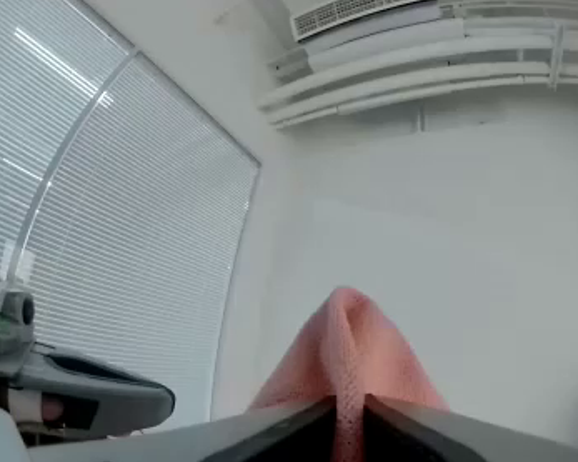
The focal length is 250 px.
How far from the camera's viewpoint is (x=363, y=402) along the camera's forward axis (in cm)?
8.2

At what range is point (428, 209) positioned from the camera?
1.325m

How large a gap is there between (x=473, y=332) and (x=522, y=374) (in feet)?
1.002

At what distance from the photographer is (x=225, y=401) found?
1.356 meters

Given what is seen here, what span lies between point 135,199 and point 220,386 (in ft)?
3.707

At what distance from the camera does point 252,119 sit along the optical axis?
77.84 inches

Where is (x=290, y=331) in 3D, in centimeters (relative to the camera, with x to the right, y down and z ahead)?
(-0.7, 62.7, 152.5)

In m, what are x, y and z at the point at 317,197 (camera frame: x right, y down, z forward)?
(0.205, -0.252, 1.891)

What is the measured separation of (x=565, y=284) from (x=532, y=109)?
4.121 feet

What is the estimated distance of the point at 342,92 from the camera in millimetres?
1685

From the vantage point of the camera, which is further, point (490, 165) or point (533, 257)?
point (490, 165)

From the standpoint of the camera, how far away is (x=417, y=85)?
1.440 m

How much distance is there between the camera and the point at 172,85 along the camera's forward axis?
147.2cm

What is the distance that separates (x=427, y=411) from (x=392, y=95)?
75.20 inches

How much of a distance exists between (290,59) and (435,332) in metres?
2.395

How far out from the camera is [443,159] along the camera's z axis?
140.9cm

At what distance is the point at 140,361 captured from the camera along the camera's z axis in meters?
1.081

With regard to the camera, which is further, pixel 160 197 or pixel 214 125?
pixel 214 125

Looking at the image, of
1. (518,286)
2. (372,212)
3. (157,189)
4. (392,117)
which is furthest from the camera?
(392,117)

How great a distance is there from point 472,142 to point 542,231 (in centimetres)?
74.7

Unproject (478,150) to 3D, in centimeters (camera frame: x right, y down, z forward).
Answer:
(115.3, -55.9, 128.4)

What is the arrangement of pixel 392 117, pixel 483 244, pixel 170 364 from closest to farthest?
pixel 483 244 < pixel 170 364 < pixel 392 117

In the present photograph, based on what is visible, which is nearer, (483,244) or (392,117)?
(483,244)
